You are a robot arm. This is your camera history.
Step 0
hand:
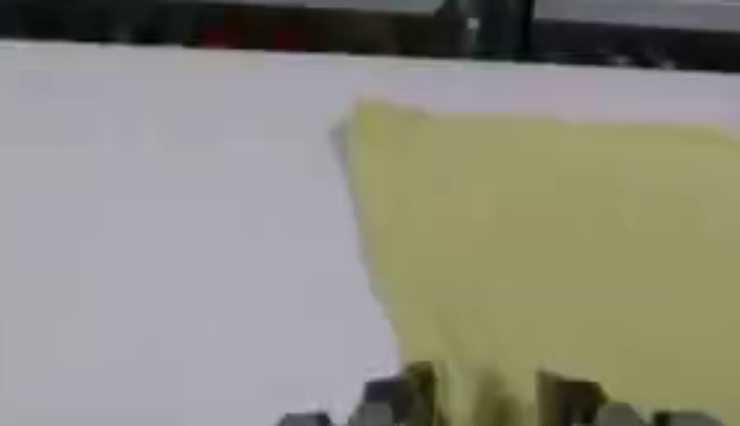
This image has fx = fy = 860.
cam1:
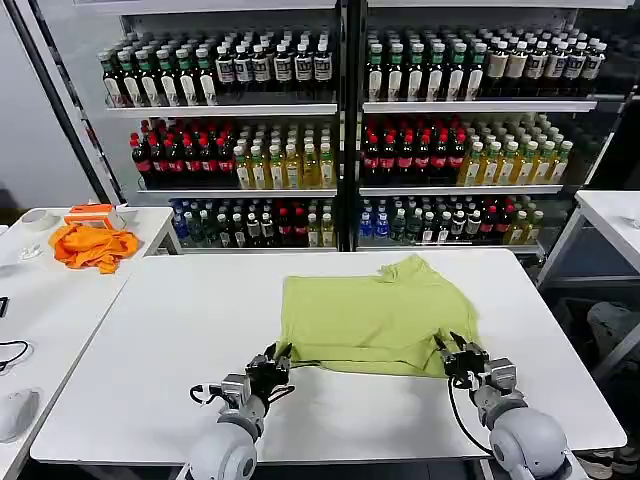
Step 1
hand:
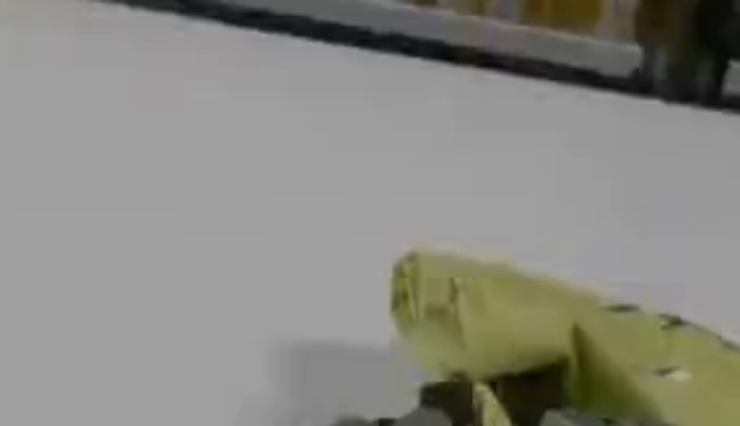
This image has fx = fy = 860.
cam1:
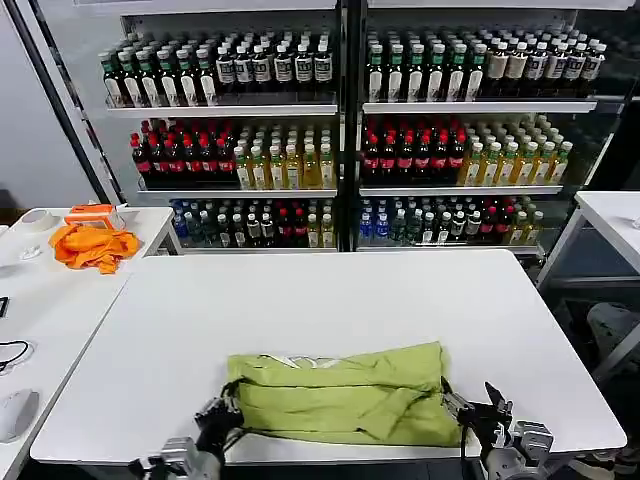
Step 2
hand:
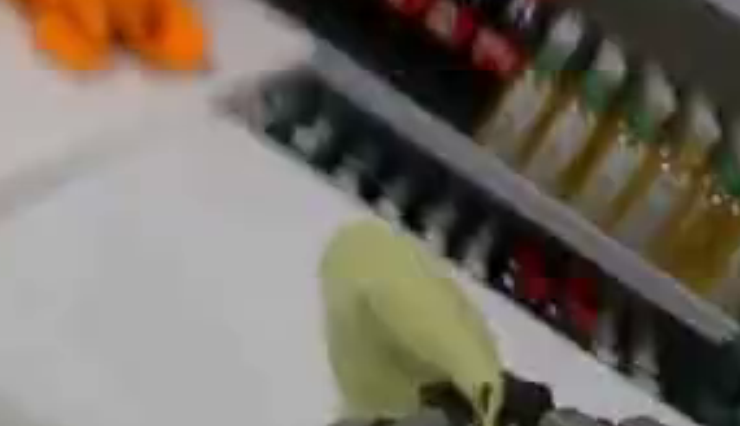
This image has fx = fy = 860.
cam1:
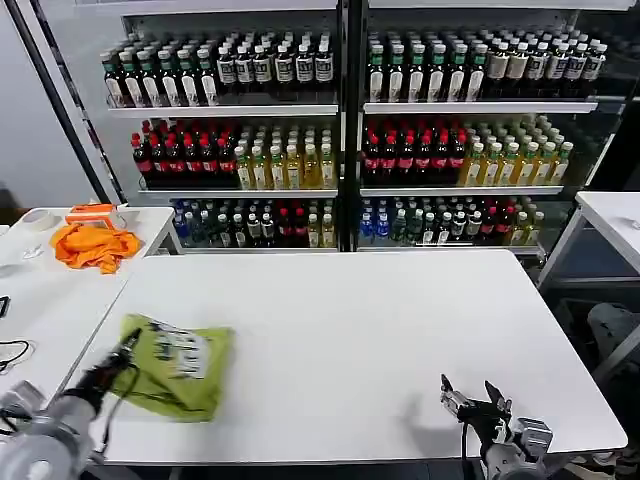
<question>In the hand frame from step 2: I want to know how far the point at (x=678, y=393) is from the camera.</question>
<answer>About 1.161 meters</answer>
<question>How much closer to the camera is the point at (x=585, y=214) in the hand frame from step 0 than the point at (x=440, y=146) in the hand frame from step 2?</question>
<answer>0.739 meters</answer>
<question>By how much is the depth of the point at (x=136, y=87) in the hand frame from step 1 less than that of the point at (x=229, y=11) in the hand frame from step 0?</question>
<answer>0.663 meters</answer>
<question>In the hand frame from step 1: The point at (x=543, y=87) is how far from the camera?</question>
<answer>About 0.606 meters</answer>
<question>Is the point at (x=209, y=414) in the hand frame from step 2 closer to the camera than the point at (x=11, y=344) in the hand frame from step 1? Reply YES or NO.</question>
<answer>NO</answer>
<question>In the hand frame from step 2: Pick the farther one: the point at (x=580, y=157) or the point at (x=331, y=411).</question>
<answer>The point at (x=580, y=157)</answer>
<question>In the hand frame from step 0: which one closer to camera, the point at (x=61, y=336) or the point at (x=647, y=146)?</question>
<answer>The point at (x=61, y=336)</answer>
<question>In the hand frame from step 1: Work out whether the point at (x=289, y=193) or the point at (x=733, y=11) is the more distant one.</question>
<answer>The point at (x=733, y=11)</answer>
